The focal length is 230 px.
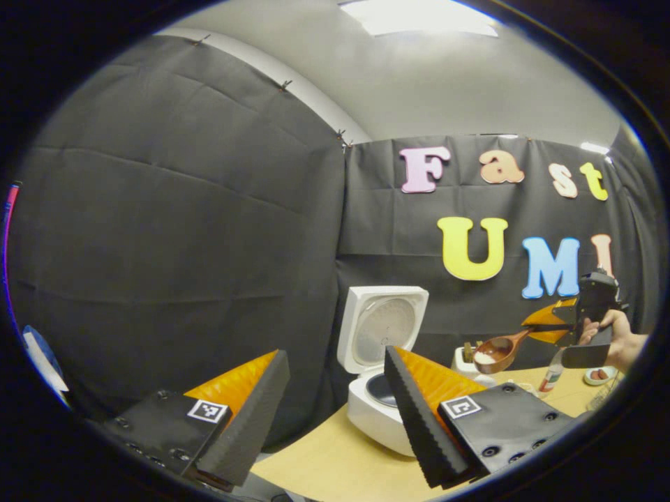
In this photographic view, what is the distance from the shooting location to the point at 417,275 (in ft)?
3.297

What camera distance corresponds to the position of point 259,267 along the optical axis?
79.7 cm

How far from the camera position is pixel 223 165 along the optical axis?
0.623 meters

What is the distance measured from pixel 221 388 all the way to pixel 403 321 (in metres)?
0.558

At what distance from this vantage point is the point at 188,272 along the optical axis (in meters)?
0.538

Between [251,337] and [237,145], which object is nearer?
[237,145]

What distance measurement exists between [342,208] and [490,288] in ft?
3.088

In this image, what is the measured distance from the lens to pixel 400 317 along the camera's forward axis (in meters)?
0.556

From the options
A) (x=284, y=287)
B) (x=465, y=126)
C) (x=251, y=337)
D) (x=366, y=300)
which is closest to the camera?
(x=366, y=300)

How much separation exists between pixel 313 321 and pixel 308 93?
2479mm

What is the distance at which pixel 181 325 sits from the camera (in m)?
0.497

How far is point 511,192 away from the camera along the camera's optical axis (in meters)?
0.830

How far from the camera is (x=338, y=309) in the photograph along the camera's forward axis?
1.155m

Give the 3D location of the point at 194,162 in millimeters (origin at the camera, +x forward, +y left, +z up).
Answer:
(523, 421, 304)

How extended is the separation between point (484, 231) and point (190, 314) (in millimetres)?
1239

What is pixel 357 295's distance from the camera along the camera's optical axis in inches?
18.08

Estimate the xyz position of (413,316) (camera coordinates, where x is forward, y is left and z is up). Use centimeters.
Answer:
(57.6, -22.2, -21.1)

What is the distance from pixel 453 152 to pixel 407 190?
0.413 m

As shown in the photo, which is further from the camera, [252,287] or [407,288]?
[252,287]

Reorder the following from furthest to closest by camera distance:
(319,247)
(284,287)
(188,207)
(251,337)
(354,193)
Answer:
(354,193) → (319,247) → (284,287) → (251,337) → (188,207)

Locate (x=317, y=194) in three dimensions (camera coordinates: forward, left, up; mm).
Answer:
(1139, 90, 337)

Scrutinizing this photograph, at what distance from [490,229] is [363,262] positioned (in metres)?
0.680

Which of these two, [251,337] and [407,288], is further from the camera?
[251,337]
